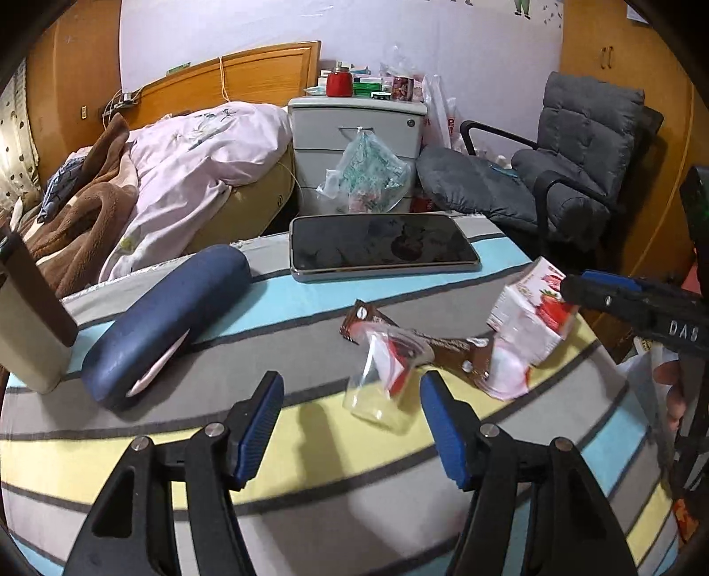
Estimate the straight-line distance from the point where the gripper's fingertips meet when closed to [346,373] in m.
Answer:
0.016

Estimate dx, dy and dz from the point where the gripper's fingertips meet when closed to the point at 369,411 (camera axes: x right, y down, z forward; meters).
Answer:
(0.010, 0.019, -0.001)

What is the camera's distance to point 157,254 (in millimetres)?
359

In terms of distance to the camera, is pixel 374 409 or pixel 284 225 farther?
pixel 284 225

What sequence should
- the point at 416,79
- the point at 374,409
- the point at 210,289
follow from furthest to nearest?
the point at 416,79 > the point at 210,289 > the point at 374,409

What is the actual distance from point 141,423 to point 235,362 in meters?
0.073

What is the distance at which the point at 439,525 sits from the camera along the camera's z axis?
0.090 meters

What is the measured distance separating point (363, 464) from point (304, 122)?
31.80 inches

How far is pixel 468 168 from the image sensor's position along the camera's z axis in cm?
54.9

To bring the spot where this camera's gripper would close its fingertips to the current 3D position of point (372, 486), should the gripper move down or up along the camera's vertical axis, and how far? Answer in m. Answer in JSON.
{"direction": "down", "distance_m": 0.049}

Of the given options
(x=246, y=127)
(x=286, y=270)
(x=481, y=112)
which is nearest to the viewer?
(x=286, y=270)

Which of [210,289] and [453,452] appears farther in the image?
[210,289]

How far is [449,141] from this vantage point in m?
0.819

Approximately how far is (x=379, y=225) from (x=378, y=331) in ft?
0.438

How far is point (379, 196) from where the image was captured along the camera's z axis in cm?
72.8

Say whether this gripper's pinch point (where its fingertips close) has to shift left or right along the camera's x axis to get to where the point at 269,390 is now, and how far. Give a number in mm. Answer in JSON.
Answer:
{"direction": "left", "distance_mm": 31}

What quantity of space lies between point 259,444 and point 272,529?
55 millimetres

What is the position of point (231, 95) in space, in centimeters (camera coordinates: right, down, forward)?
(-52.6, -92.0, 84.7)

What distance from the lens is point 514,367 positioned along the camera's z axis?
14.7cm

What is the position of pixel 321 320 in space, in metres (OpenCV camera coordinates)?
(-0.018, 0.010, 0.170)

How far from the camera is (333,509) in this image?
97 mm

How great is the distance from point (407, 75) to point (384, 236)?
94.7cm

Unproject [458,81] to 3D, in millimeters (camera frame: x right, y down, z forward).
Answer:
(432, -892, 750)

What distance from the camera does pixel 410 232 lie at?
227 mm

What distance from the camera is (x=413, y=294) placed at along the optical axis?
0.620ft

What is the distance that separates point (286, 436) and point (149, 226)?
43.7cm
